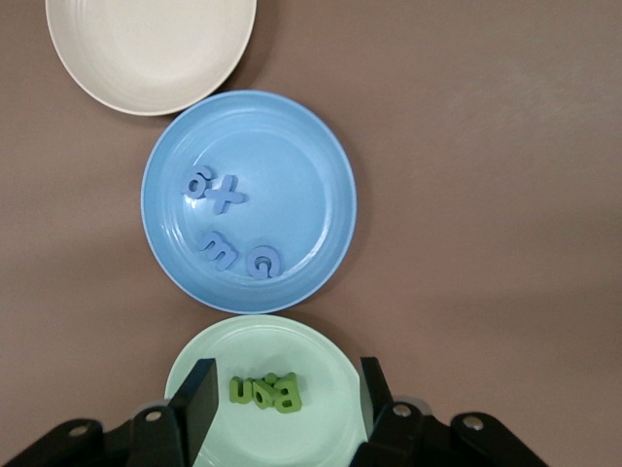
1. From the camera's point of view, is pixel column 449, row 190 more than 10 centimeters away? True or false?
true
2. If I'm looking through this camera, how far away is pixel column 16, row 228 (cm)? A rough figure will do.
Pixel column 16, row 228 sits about 40 centimeters away.
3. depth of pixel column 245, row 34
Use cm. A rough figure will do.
32 centimeters or so.
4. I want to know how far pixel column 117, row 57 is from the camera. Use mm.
Pixel column 117, row 57 sits about 357 millimeters away.
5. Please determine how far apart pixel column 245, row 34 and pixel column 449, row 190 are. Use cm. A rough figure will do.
The distance is about 22 centimeters.
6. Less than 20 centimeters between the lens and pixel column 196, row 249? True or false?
false
